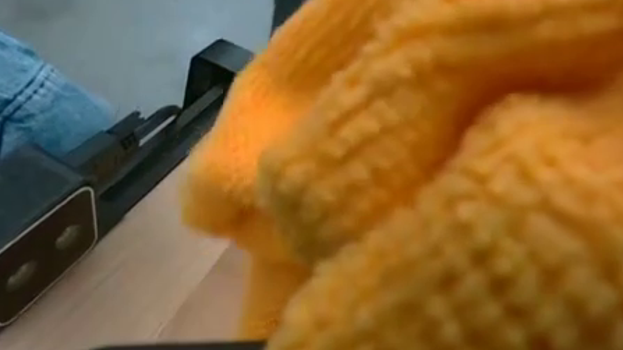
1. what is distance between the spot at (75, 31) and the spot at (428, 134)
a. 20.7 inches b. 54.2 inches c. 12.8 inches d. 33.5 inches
b.
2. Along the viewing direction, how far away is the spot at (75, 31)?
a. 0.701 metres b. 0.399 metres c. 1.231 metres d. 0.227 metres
c.
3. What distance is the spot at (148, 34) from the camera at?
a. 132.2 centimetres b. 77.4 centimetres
a.
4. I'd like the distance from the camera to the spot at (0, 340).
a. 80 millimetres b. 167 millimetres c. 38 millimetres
b.
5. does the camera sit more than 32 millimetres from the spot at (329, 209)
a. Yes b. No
a.
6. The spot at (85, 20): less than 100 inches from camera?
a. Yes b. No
a.
